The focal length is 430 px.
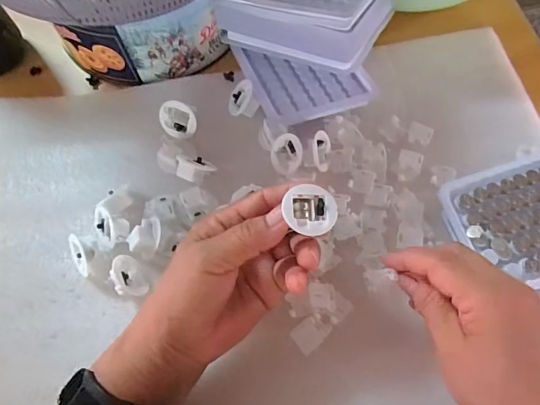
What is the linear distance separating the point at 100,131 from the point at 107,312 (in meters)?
0.162

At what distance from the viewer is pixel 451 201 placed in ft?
1.032

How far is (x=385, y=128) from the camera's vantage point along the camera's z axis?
0.375 m

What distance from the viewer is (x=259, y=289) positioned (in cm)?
28.0

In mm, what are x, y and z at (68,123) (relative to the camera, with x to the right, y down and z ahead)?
(-173, -68, 401)

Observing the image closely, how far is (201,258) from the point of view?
246 mm

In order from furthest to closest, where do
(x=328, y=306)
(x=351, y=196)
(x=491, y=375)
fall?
(x=351, y=196) > (x=328, y=306) > (x=491, y=375)

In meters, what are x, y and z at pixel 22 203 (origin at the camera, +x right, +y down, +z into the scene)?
(-0.195, 0.002, 0.365)

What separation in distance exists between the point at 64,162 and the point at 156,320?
199 mm

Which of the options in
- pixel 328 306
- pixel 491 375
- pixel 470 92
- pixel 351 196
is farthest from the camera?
pixel 470 92

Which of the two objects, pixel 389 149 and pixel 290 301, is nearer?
pixel 290 301

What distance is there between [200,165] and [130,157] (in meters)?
0.070

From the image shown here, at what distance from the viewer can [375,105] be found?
388 millimetres

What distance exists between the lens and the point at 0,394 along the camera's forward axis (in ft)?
0.996

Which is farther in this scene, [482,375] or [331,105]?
[331,105]

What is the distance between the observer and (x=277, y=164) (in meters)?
0.360

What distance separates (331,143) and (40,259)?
0.815 feet

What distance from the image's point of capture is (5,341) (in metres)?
0.317

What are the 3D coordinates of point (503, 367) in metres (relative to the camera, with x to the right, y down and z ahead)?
(0.121, 0.086, 0.203)

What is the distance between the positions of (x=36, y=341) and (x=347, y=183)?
26.2 cm

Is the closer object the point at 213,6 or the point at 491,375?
the point at 491,375

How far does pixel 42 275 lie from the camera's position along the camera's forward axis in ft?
1.106

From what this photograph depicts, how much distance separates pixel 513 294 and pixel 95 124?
0.359m
